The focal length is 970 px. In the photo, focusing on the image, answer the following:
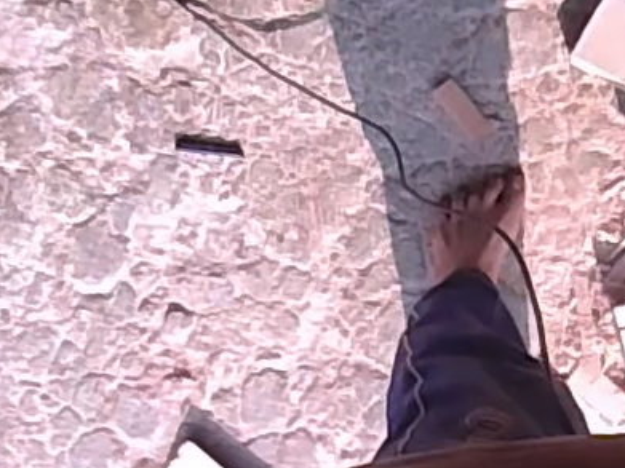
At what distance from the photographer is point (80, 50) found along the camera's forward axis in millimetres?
1362

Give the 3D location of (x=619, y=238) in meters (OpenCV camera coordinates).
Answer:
(0.375, 0.006, 1.178)

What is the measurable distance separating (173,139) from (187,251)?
0.503 feet

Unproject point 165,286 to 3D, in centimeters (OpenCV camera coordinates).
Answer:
(-19.7, 7.1, 131.7)

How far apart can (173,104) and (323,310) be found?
347mm

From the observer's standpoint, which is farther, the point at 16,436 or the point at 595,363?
the point at 16,436

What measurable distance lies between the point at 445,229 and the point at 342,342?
7.80 inches

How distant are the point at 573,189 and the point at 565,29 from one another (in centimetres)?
20.2

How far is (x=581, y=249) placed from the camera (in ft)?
3.91

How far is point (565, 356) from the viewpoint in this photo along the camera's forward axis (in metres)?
1.18

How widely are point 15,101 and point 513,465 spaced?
3.920 ft

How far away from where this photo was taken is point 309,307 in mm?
1274

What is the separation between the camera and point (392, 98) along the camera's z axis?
1.26m

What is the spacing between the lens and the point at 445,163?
1242 mm

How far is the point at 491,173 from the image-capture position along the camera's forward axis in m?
1.23

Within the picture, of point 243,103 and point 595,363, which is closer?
point 595,363

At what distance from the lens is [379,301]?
4.085ft

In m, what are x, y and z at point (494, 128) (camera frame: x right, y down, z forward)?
(0.232, -0.134, 1.234)

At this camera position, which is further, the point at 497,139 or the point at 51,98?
the point at 51,98

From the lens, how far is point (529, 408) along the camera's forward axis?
0.70 metres

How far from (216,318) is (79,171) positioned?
27.9 cm
